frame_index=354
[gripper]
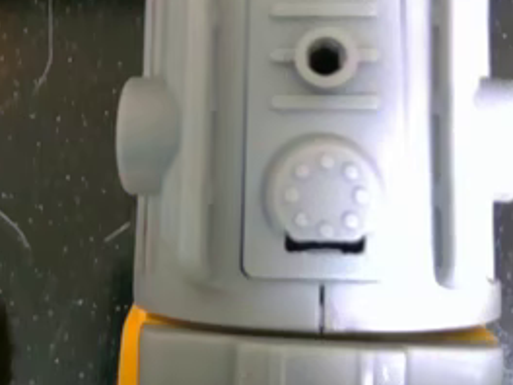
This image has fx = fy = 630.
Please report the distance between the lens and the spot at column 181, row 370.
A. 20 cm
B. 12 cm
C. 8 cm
C. 8 cm
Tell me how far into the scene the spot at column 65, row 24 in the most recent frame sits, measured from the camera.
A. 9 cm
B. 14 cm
B. 14 cm
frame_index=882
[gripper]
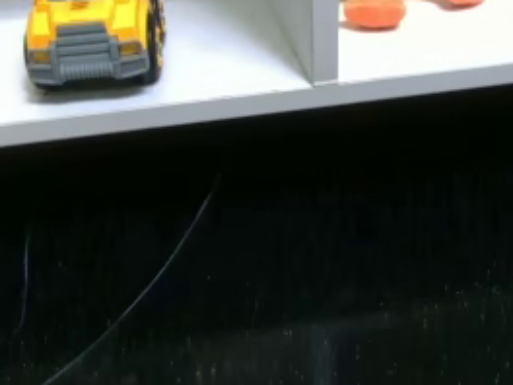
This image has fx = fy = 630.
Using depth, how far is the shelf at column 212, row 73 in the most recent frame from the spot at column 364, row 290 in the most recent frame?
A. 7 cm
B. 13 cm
B. 13 cm
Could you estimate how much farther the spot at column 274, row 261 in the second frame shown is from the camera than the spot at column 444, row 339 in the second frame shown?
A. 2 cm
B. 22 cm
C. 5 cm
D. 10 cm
C. 5 cm
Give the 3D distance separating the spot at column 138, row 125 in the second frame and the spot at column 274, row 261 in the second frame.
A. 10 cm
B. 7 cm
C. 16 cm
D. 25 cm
A. 10 cm
